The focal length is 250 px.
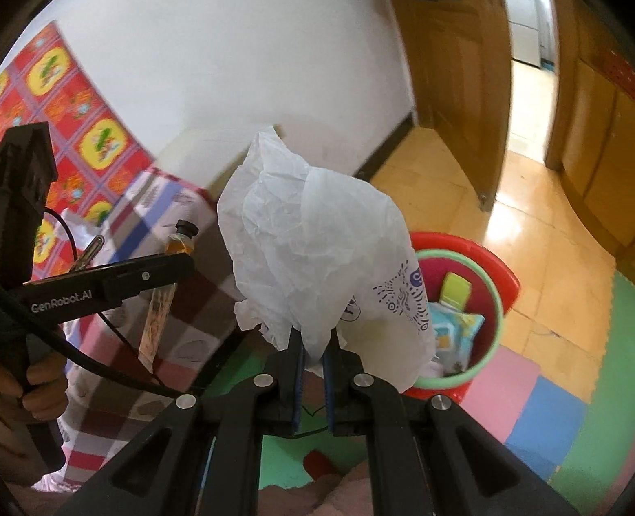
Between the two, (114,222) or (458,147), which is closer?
(114,222)

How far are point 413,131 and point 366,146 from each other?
538 millimetres

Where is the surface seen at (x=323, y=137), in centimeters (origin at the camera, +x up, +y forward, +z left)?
(48.5, 92.8, -2.3)

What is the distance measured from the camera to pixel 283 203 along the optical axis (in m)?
0.09

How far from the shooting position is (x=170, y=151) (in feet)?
1.52

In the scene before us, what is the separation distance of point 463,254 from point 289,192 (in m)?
0.42

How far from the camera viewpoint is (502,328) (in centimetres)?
30.8

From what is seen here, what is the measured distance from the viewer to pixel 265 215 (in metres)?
0.09

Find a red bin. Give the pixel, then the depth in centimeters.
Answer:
(500,274), 36.4 centimeters

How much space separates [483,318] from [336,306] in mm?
420

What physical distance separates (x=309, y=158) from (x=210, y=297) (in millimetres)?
749

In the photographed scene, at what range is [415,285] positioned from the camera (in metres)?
0.09

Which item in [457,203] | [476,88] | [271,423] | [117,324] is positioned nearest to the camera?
[271,423]

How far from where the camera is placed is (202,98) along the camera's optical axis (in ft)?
1.74

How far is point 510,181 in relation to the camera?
0.97 metres

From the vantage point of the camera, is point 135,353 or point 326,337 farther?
point 135,353

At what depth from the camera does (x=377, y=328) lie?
0.09 m

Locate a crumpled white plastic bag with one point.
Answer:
[315, 254]

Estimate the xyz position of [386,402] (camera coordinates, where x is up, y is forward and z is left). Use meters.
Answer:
(-0.041, 0.062, -0.020)
